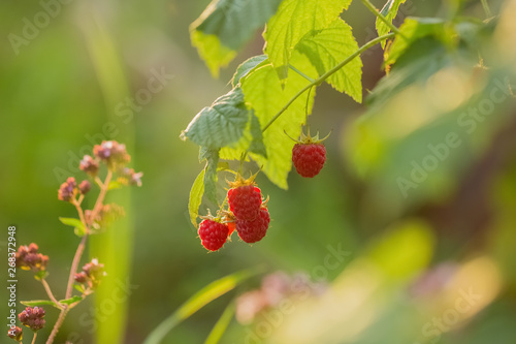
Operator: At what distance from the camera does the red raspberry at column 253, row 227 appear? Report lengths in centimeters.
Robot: 38.0 centimeters
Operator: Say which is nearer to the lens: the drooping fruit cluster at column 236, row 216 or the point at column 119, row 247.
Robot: the drooping fruit cluster at column 236, row 216
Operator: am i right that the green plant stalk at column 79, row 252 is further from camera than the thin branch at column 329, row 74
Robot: yes
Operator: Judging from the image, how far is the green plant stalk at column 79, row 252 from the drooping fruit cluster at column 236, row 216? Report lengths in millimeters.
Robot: 96 millimeters
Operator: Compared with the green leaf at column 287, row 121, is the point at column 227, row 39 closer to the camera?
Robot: yes
